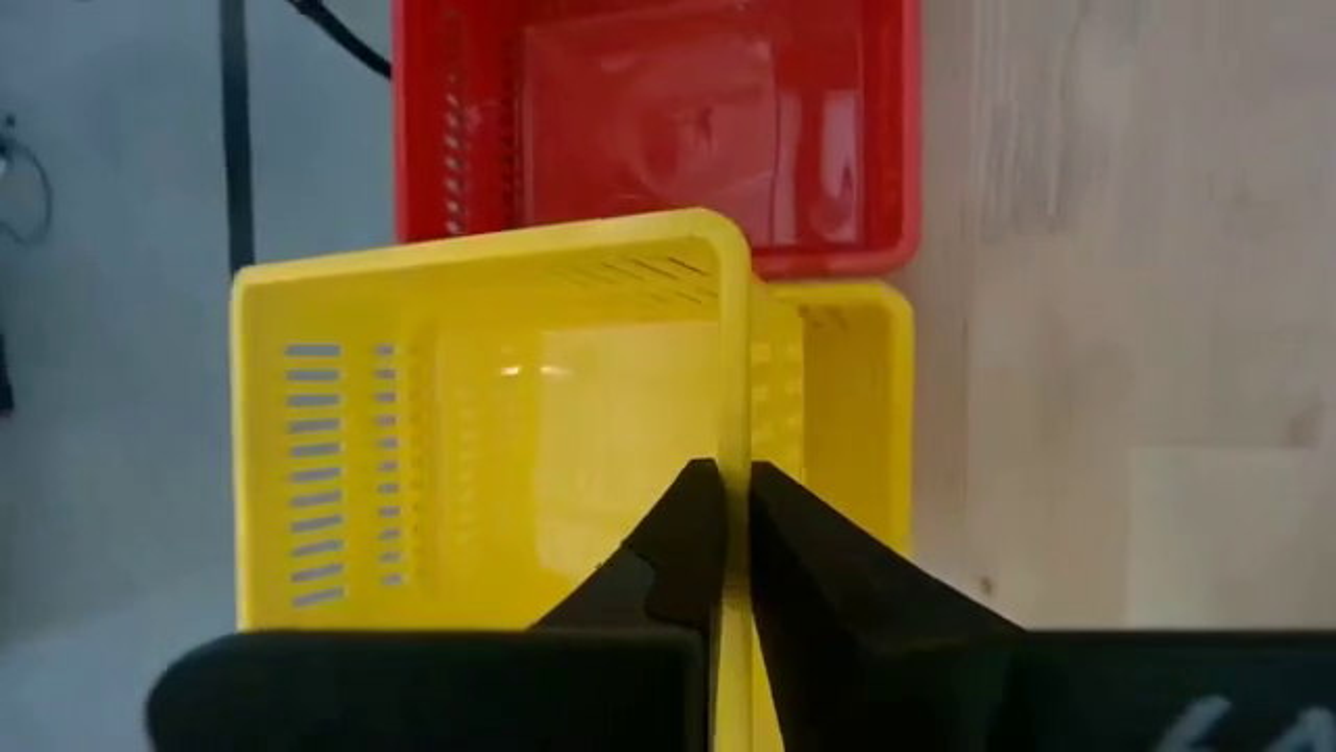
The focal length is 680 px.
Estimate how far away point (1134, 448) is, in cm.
20.0
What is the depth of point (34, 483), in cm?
158.1
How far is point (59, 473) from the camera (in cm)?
155.4
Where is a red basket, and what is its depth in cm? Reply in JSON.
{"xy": [466, 101], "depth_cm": 22.4}
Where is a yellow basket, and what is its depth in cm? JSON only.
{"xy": [489, 379], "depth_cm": 19.1}
